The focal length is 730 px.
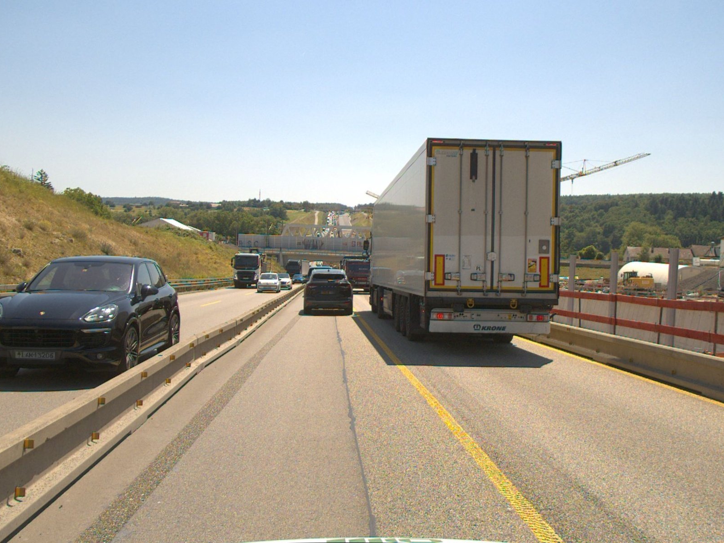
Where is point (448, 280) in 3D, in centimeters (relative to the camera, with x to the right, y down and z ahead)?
(160, 16, 1353)

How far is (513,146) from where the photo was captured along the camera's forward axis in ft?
44.6

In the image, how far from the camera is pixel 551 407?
872 centimetres

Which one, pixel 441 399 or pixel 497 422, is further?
pixel 441 399

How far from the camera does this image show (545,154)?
13.7m

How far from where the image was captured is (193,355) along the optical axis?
10.6 metres

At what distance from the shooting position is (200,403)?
8381mm

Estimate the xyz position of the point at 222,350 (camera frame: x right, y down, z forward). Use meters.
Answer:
(-2.48, 1.33, 12.93)

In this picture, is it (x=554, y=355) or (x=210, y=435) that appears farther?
(x=554, y=355)

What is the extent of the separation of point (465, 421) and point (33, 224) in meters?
44.2

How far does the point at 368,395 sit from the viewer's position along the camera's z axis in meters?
9.06

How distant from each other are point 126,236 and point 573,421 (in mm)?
69233

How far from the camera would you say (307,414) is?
305 inches

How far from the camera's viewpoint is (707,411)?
8.60 meters

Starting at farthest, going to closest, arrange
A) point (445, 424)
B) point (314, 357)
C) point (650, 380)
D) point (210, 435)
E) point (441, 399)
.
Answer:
point (314, 357)
point (650, 380)
point (441, 399)
point (445, 424)
point (210, 435)

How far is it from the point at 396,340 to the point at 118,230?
61.3 metres

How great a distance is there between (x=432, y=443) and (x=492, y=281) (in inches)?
290

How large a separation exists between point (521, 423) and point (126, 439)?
390cm

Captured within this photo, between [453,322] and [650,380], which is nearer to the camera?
[650,380]

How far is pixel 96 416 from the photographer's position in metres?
5.79

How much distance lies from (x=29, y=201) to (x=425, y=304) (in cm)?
4667

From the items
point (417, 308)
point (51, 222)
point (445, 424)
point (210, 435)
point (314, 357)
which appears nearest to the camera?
point (210, 435)

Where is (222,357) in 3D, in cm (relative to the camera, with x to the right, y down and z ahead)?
(-244, 143, 1276)
